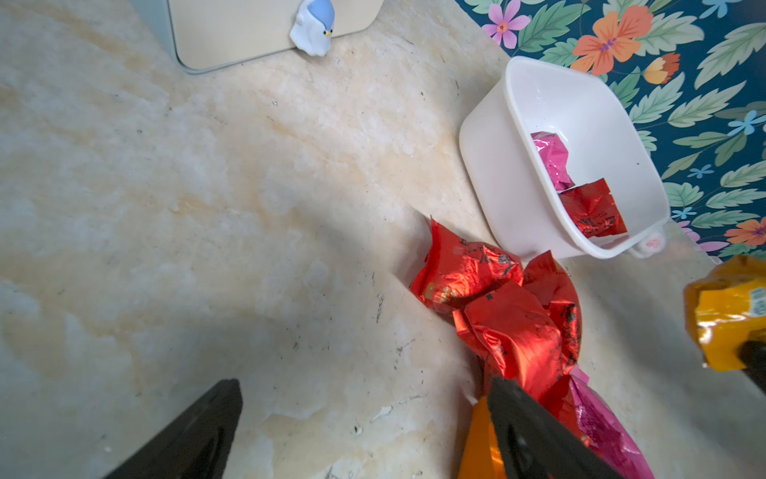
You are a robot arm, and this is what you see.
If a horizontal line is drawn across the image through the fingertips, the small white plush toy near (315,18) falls above it.
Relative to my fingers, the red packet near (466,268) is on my right.
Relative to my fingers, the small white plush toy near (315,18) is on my left.
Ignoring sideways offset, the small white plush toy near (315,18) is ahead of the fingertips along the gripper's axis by 14.7cm.
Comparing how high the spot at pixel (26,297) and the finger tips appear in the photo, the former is higher.
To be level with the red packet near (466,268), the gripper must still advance 8.1cm.
